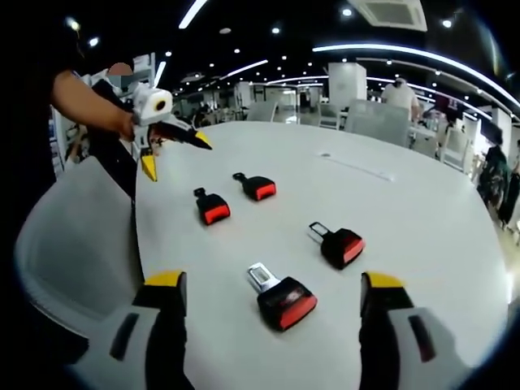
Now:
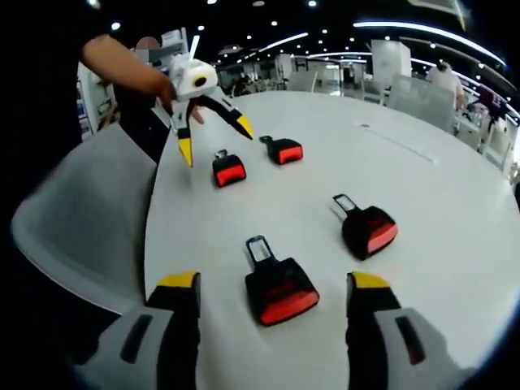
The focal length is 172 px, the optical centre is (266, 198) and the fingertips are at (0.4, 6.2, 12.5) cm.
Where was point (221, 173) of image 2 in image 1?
[208, 213]
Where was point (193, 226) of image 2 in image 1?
[192, 262]
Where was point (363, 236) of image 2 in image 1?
[339, 251]
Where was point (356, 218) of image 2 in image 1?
[330, 240]
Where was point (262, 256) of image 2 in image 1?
[264, 279]
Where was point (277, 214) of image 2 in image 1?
[265, 244]
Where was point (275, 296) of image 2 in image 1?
[285, 305]
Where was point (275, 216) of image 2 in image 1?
[263, 246]
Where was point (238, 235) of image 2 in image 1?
[236, 265]
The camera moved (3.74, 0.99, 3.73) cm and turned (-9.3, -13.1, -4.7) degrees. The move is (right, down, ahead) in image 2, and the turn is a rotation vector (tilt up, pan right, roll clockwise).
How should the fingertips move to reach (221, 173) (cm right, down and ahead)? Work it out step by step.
In image 1: (208, 213)
Lens distortion: small
Corrected for the turn = (208, 213) rotated by (9.3, 13.1, 4.7) degrees = (249, 182)
Shift in x = 249 - 221 = 28 px
Pixels from centre = 249 - 266 = -17 px
Depth = (focal length · move right - pixels from centre · move ahead) / shift = (172 · 3.74 - (-17) · 3.73) / 28 = (643.28 - (-63.41)) / 28 = 706.69 / 28 = 25.2 cm
Right of the camera ≈ -6.8 cm
Down from the camera ≈ -3.9 cm
From the fingertips = (right, down, depth) - fingertips = (-6.8, -3.9, 25.2) - (0.4, 6.2, 12.5) = (-7.2, -10.1, 12.7) cm
Would the fingertips close on that exact spot? no
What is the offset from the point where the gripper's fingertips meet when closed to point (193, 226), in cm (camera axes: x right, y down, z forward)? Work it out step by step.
In image 1: (192, 262)
Lens distortion: too large to triangulate
Estimated depth ≈ 20.9 cm
Right of the camera ≈ -9.5 cm
Down from the camera ≈ 3.6 cm
From the fingertips = (right, down, depth) - fingertips = (-9.5, 3.6, 20.9) - (0.4, 6.2, 12.5) = (-9.9, -2.6, 8.4) cm
Would the fingertips close on that exact spot? no
